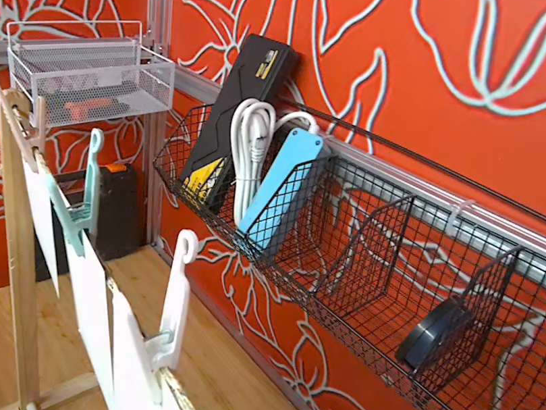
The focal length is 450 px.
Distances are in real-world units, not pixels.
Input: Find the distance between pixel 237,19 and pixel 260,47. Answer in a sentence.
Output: The distance of pixel 237,19 from pixel 260,47 is about 4.7 in.
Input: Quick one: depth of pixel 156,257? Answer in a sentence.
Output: Looking through the camera, pixel 156,257 is about 39.7 in away.
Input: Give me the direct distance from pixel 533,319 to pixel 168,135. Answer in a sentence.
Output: Measured in 3D, the distance from pixel 533,319 to pixel 168,135 is 27.7 in.
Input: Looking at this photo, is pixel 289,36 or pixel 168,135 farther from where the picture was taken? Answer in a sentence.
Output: Of pixel 289,36 and pixel 168,135, the one sitting further away is pixel 168,135.
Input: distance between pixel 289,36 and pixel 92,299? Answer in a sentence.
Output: The direct distance between pixel 289,36 and pixel 92,299 works out to 19.0 in.
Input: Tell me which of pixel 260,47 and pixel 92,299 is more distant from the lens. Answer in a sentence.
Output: As for pixel 260,47 and pixel 92,299, the farther away is pixel 260,47.
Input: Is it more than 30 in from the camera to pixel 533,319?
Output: Nope.
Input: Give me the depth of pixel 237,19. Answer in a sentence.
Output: The distance from the camera to pixel 237,19 is 28.6 in.
